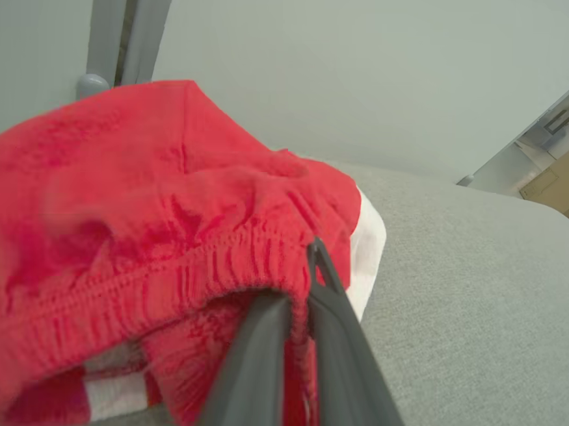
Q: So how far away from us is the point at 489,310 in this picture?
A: About 26.9 cm.
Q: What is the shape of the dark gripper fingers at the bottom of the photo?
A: They are long and narrow, tapering toward their tips.
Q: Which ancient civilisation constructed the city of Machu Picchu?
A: Machu Picchu was constructed by the Inca civilisation.
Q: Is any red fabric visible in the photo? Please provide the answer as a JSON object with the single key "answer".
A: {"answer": "yes"}
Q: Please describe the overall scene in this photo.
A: A piece of bright red cloth with some white parts lies crumpled on a grey surface. Dark gripper fingers reach in from the bottom of the view and appear to be at the edge of the cloth. A plain, pale grey background rises behind it.
